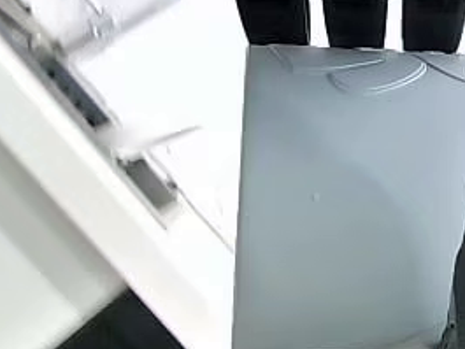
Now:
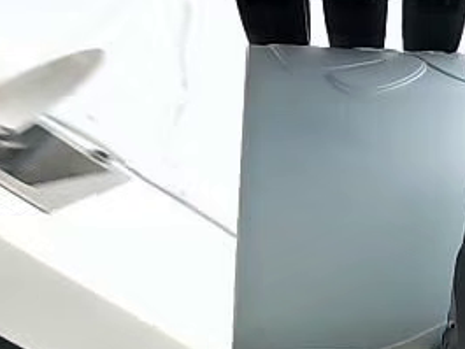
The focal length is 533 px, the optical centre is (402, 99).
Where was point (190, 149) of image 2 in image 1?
[213, 190]
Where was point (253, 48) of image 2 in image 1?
on the gripper
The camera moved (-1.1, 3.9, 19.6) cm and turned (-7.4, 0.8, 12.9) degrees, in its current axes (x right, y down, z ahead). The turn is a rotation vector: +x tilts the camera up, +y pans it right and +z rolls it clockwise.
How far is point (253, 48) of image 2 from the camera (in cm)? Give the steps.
Same point in image 1: it moves with the camera, so can't triangulate
Estimated depth ≈ 12.2 cm
